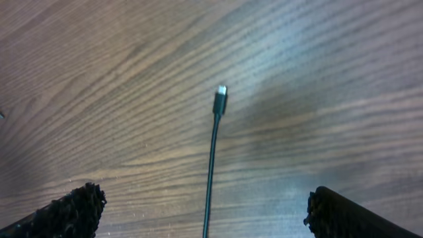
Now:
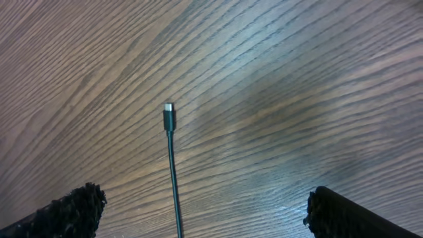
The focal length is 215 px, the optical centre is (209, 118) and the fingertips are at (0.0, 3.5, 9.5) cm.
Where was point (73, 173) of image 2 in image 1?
[103, 142]
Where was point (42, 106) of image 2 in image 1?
[85, 69]
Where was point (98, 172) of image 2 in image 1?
[130, 146]
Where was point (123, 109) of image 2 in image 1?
[170, 85]
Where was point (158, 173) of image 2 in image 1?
[195, 157]
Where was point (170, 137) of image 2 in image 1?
[217, 121]
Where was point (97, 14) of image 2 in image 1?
out of view
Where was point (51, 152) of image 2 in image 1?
[85, 117]
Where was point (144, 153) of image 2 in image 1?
[184, 133]
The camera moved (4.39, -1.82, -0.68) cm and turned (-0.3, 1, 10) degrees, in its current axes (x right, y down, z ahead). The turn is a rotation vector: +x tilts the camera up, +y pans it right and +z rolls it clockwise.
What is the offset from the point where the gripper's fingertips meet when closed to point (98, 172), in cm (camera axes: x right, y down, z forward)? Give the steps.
In image 1: (130, 146)
Lens distortion: small
Corrected for the turn = (130, 146) rotated by (0.3, -1, -10) degrees = (132, 159)
Parallax in x = 132 - 98 = 34 px
Pixels from centre = 132 - 209 = -77 px
Depth = (focal length × move right - pixels from centre × move ahead) / parallax = (215 × 4.39 - (-77) × (-0.68)) / 34 = (943.85 - 52.36) / 34 = 891.49 / 34 = 26.2 cm
Right of the camera ≈ -13.7 cm
Down from the camera ≈ 6.7 cm
Offset = (right, down, depth) - fingertips = (-13.7, 6.7, 26.2) - (0.0, 3.5, 9.5) = (-13.7, 3.2, 16.7) cm
Is that point where the fingertips would close? no
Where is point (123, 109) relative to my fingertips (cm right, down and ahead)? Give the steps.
In image 1: (170, 85)
Lens distortion: small
Corrected for the turn = (170, 85) rotated by (0.3, -1, -10) degrees = (161, 91)
Parallax in x = 161 - 123 = 38 px
Pixels from centre = 161 - 209 = -48 px
Depth = (focal length × move right - pixels from centre × move ahead) / parallax = (215 × 4.39 - (-48) × (-0.68)) / 38 = (943.85 - 32.64) / 38 = 911.21 / 38 = 24.0 cm
Right of the camera = (x - centre x) × depth / focal length = (123 - 209) × 24.0 / 215 = -9.6 cm
Down from the camera = (y - centre y) × depth / focal length = (109 - 118) × 24.0 / 215 = -1.0 cm
Offset = (right, down, depth) - fingertips = (-9.6, -1.0, 24.0) - (0.0, 3.5, 9.5) = (-9.6, -4.5, 14.5) cm
Is that point where the fingertips would close? no
